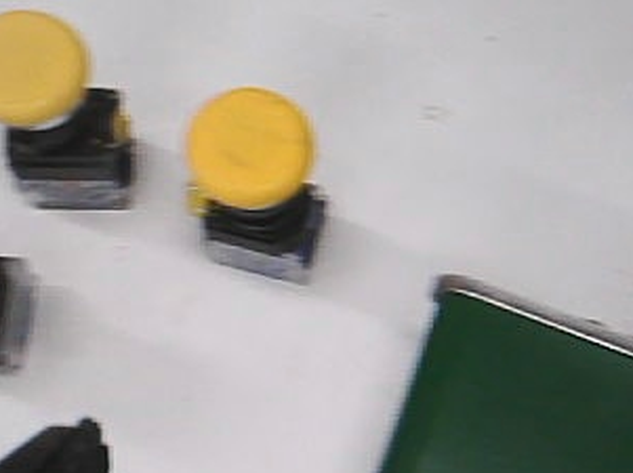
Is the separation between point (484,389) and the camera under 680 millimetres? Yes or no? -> Yes
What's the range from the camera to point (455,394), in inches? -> ~10.8 inches
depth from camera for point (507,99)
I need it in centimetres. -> ~38.7 centimetres
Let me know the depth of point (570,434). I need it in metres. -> ~0.270 metres
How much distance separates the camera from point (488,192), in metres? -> ~0.371 metres
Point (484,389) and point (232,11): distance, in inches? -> ~7.8 inches
